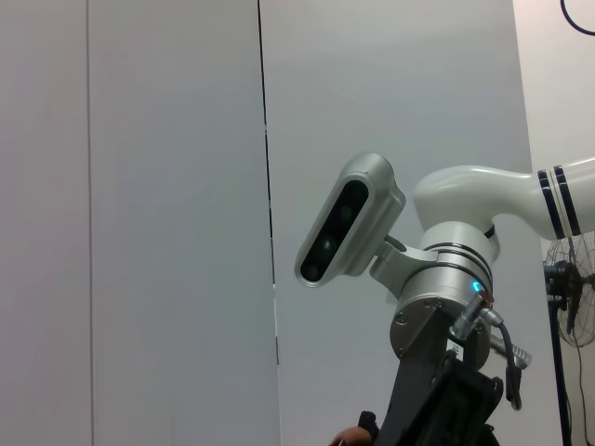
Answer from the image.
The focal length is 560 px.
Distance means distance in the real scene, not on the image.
[request] Can you estimate how far the spot at pixel (578, 299) is from the spot at pixel (292, 231)?
[reply] About 189.2 cm.
[request] Depth estimate for the spot at pixel (578, 299), please.
[reply] About 236.0 cm.
[request] how much farther is the spot at pixel (548, 84) compared to the spot at pixel (257, 83)
[reply] About 143.5 cm.
[request] From this vantage point, how far off is the spot at pixel (397, 89)?
[reply] About 87.4 cm.
[request] Along the viewing direction, how far away is the spot at pixel (20, 404)?
[reply] About 48.8 cm.
[request] Say the depth of the spot at pixel (292, 231).
[reply] About 91.4 cm.
[request] how far away is the spot at pixel (187, 194) from the camera in this shot
[reply] About 73.2 cm.
